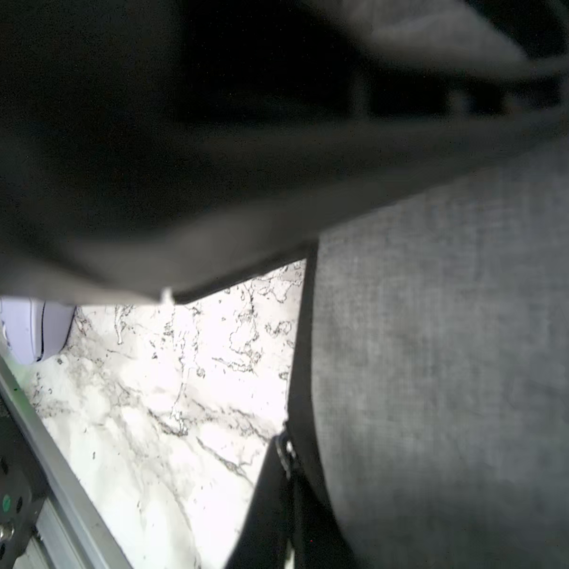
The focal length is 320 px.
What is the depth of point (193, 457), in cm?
16.8
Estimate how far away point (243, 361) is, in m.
0.16
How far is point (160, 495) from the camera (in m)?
0.18
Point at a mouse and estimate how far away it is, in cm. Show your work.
Pixel: (34, 321)
Edges: (1, 328), (68, 336)
Size in the image = √((68 − 1)² + (336 − 328)²) = 67 px
Physical size ≈ 4.8 cm
Depth = focal length × physical size ÷ size in the image = 320 × 4.8 ÷ 67 = 22.9 cm
